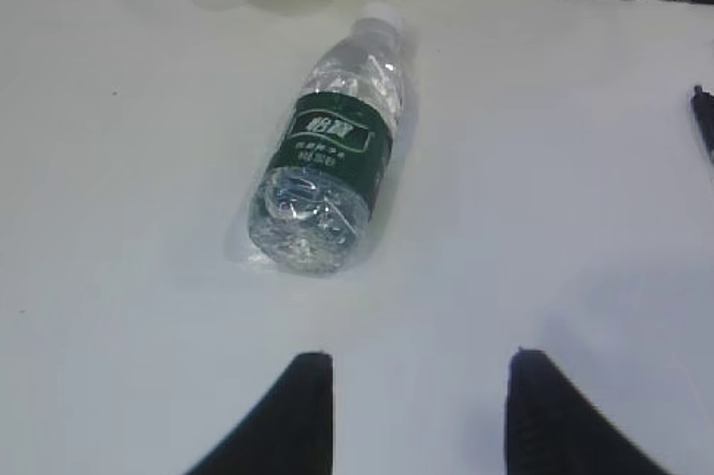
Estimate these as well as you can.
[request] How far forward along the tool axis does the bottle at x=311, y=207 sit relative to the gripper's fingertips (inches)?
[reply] 9.3 inches in the pointing direction.
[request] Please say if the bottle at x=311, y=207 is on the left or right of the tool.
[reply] The answer is left.
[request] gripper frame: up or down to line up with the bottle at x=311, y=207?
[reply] Shift down.
